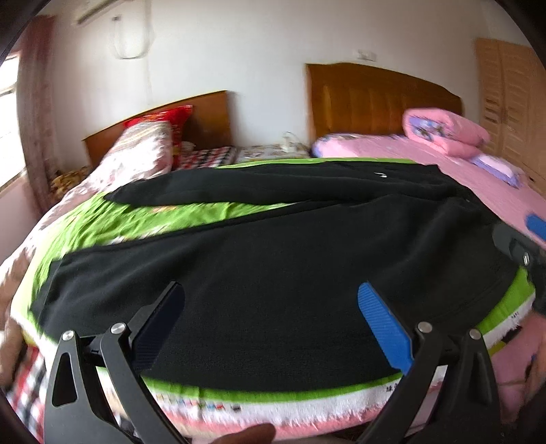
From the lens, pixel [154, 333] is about 0.07 meters away.
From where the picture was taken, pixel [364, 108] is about 1.35 meters away.
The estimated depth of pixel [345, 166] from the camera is 0.52 meters.
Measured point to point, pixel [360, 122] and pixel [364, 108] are 0.12 meters apart.
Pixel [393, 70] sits 1.27 meters from the camera.
